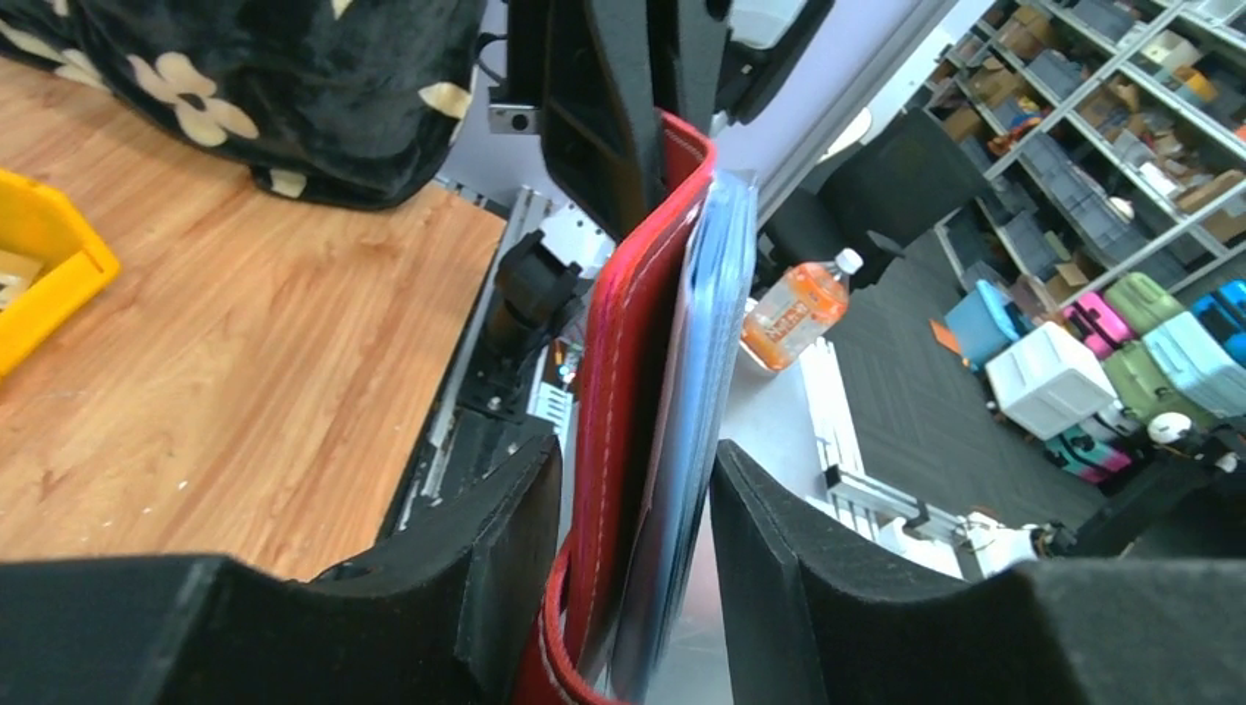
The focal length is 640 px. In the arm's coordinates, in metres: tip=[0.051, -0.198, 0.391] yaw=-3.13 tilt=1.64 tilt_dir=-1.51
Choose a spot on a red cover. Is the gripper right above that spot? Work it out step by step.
Red cover: pixel (638, 282)
Spot straight below the gripper: below the image
Gap right in the image ≈ -0.028 m
Gap up in the image ≈ -0.019 m (as if seen from straight overhead; perspective puts the point's pixel above the landing spot)
Image right, in the arm's axes = (cos(yaw), sin(yaw)) = (cos(-3.13), sin(-3.13)) = (-1.000, -0.012)
Image up, in the arm's axes = (-sin(yaw), cos(yaw)) = (0.012, -1.000)
Move = gap right × image right + gap up × image up = -0.028 × (-1.000, -0.012) + (-0.019) × (0.012, -1.000) = (0.028, 0.019) m
Target = tip + move = (0.051, -0.198) + (0.028, 0.019) = (0.079, -0.179) m
Distance to move = √(0.028² + 0.019²) = 0.034 m
Lined up (within 0.02 m)? 0.034 ≥ 0.02, so no
